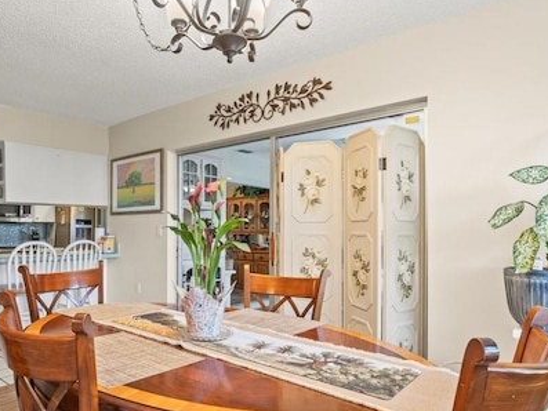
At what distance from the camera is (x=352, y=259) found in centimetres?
295

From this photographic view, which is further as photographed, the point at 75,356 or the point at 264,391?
the point at 264,391

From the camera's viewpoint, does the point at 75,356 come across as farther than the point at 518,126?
No

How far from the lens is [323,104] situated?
314 centimetres

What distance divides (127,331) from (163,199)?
9.33 feet

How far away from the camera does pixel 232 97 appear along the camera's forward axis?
12.1 ft

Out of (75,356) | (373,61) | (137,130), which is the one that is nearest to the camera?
(75,356)

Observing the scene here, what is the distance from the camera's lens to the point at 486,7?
2.54m

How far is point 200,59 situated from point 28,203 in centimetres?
256

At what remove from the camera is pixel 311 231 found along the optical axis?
3.19 meters

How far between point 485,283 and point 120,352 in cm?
204

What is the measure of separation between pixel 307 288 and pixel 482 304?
3.54 feet

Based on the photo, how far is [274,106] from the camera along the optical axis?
3.40 m

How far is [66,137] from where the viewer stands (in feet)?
14.8

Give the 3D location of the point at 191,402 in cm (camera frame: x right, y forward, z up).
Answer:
(-19, 89, -45)

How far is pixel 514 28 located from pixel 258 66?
163cm

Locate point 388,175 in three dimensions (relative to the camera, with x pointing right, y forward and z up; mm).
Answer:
(723, 2784, 182)

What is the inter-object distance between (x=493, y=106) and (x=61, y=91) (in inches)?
134

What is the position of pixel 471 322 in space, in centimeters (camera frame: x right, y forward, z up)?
(111, 243, -67)

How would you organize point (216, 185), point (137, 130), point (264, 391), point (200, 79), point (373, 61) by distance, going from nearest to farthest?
1. point (264, 391)
2. point (216, 185)
3. point (373, 61)
4. point (200, 79)
5. point (137, 130)

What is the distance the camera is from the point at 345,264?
299 cm

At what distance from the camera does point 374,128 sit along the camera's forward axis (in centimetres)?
288

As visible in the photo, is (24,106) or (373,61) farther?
(24,106)
